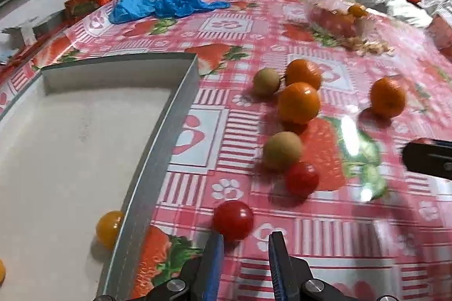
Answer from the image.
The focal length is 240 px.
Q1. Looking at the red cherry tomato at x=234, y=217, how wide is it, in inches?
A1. The red cherry tomato at x=234, y=217: about 0.9 inches.

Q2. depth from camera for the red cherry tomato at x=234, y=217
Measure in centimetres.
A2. 12.7 centimetres or so.

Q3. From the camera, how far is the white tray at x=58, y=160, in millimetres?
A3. Around 159 millimetres.

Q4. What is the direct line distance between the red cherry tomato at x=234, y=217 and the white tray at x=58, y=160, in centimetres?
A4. That's roughly 15.8 centimetres.

